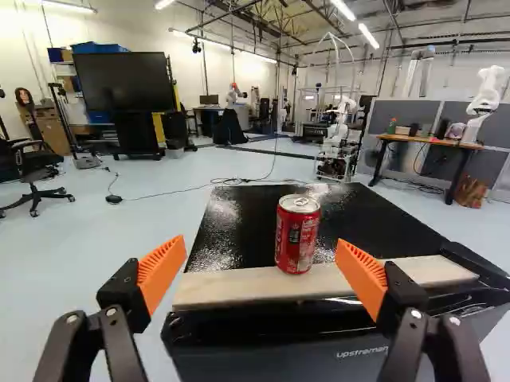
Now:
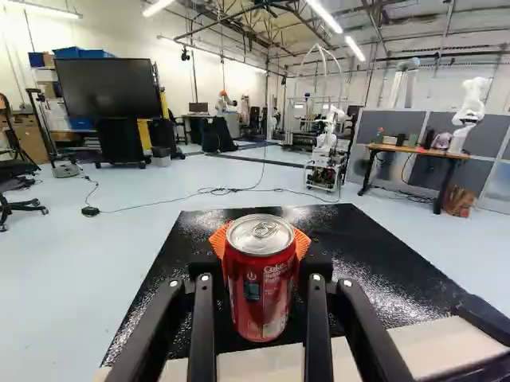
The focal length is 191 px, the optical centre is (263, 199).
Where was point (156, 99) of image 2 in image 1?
[170, 92]
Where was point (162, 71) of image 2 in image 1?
[173, 64]
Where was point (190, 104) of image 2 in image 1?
[201, 97]
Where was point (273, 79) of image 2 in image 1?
[283, 70]
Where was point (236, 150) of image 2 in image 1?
[246, 142]
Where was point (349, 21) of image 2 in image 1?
[362, 8]
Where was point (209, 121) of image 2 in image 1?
[220, 113]
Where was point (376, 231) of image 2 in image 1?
[380, 202]
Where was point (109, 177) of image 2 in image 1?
[127, 168]
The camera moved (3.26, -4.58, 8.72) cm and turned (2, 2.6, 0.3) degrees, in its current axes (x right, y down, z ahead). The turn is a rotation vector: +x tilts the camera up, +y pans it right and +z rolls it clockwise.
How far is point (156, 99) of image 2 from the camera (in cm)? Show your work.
Match in image 1: (170, 92)
Lens distortion: small
With the camera's turn undone = (170, 92) rotated by (-2, -2.6, -0.3) degrees = (160, 99)
Parallax in x = 160 − 156 = 4 px, too small to triangulate
Depth ≈ 300.9 cm
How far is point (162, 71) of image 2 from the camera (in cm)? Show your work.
Match in image 1: (173, 64)
Lens distortion: small
With the camera's turn undone = (173, 64) rotated by (-2, -2.6, -0.3) degrees = (164, 71)
Parallax in x = 164 − 162 = 2 px, too small to triangulate
Depth ≈ 540.7 cm
